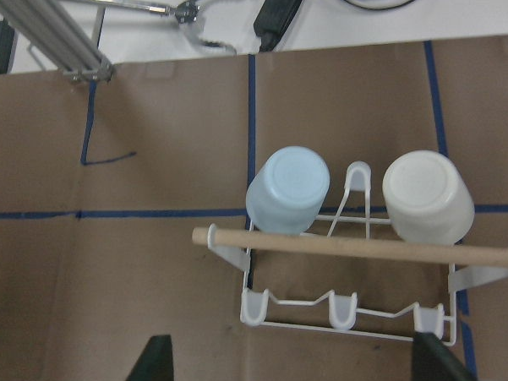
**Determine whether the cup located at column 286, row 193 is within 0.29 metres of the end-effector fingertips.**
yes

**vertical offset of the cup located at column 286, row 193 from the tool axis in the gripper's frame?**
up 0.050 metres

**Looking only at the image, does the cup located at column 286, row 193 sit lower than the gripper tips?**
no

